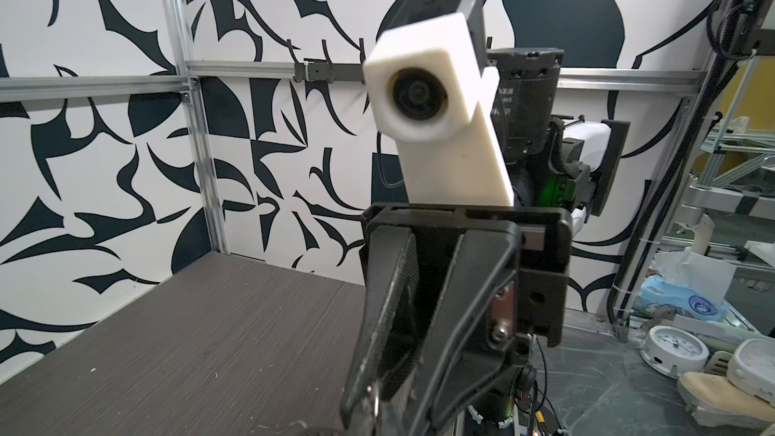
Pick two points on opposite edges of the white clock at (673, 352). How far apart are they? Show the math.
Actual size ≈ 8.7 cm
Edge pixels: (663, 373), (685, 331)
Size in the image = sqrt((685 - 663)^2 + (373 - 331)^2) = 47 px
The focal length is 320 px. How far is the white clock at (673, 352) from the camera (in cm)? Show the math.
Depth = focal length * actual size / size in the image = 320 * 8.7 / 47 = 59.2 cm
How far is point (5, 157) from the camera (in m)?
0.52
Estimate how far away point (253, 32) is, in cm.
71.3
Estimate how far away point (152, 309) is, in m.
0.70
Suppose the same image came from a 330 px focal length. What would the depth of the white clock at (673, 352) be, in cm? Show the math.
Depth = focal length * actual size / size in the image = 330 * 8.7 / 47 = 61.1 cm
